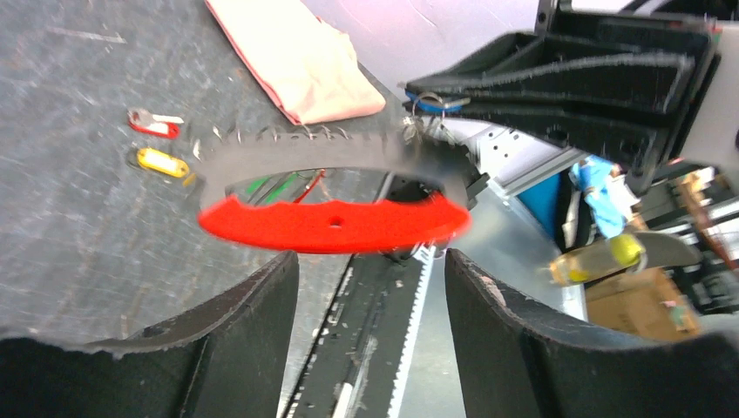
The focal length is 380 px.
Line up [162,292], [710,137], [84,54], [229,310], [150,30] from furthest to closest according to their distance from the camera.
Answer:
[150,30], [84,54], [162,292], [710,137], [229,310]

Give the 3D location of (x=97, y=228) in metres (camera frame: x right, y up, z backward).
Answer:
(-0.248, -0.016, -0.332)

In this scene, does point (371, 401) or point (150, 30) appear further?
point (150, 30)

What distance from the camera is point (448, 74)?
212 mm

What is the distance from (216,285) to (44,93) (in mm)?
243

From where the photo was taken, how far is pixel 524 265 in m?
0.784

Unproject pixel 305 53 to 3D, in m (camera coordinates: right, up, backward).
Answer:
(-0.113, 0.252, -0.603)

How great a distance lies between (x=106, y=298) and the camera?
0.314 m

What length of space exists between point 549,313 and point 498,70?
0.521ft

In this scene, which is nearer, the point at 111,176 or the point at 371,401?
the point at 111,176

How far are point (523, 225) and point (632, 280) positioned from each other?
2.299 meters

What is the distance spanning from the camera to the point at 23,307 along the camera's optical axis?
0.280 m

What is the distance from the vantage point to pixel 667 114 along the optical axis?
0.541ft

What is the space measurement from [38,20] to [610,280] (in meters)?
3.192

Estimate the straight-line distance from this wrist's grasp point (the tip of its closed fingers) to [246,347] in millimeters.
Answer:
70

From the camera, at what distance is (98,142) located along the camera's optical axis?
36.4 cm

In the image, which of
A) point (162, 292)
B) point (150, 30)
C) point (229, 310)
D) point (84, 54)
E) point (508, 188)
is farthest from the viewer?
point (508, 188)

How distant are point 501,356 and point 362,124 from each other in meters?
0.598

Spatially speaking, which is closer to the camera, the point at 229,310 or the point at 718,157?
the point at 229,310

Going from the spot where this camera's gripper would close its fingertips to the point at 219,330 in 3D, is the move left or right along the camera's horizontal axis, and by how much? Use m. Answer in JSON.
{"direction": "left", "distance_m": 0.029}

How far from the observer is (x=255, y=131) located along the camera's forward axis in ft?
1.626

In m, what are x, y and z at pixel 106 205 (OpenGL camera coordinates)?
(-0.249, 0.005, -0.345)

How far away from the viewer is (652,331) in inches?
96.60

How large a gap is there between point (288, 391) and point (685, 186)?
355.4cm

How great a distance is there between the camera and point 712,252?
8.996ft

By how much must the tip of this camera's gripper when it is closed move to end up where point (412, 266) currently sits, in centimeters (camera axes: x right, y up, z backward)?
(5.8, -6.6, -41.8)

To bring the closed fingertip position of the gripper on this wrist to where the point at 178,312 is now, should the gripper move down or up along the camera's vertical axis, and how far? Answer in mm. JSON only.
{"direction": "down", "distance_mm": 75}
